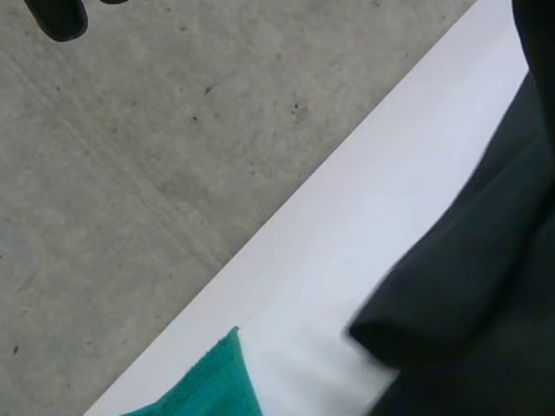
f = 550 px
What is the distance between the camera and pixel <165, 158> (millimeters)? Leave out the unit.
635

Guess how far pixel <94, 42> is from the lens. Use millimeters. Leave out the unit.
601

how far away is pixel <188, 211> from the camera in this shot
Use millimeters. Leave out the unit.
646

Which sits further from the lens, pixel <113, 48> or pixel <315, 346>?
pixel <113, 48>

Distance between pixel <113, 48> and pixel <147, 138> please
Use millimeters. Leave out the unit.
110

